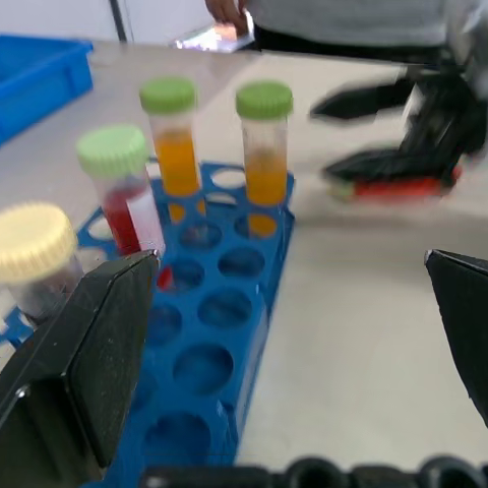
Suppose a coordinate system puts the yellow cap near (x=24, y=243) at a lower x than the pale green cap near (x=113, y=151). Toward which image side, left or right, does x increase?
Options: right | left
right
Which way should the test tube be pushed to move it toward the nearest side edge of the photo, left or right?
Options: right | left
left
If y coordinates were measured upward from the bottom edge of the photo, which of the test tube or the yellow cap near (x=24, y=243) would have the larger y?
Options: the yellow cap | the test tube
the test tube
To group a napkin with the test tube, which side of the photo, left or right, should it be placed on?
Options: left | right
left
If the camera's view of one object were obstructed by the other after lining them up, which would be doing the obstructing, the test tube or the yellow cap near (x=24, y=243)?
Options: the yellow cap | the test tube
the yellow cap
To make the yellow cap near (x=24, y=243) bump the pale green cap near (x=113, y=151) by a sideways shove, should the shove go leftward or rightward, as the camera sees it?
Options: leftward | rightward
rightward
